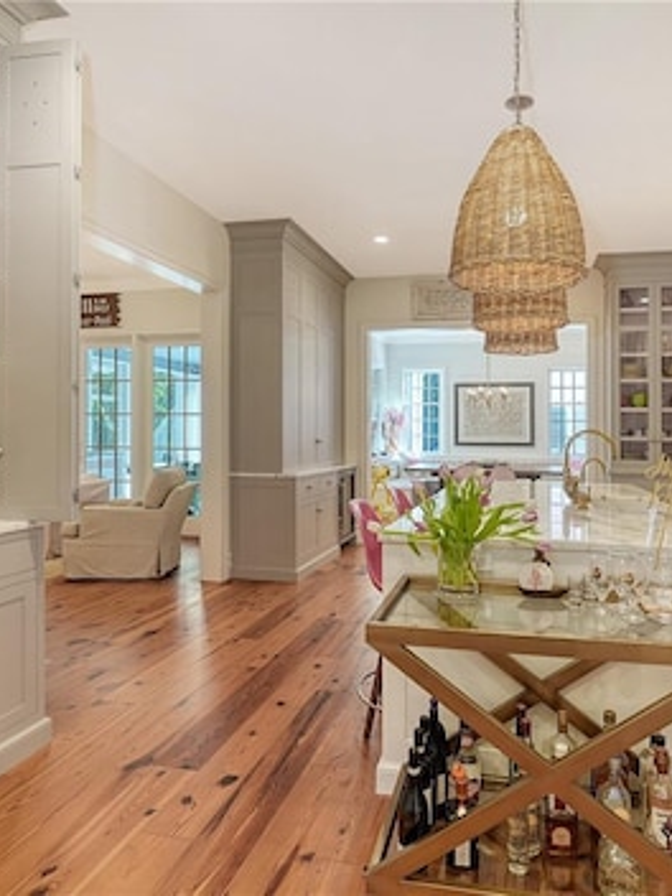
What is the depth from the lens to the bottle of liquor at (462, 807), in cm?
172.6
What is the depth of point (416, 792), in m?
1.793
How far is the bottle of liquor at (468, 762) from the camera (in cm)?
181.2
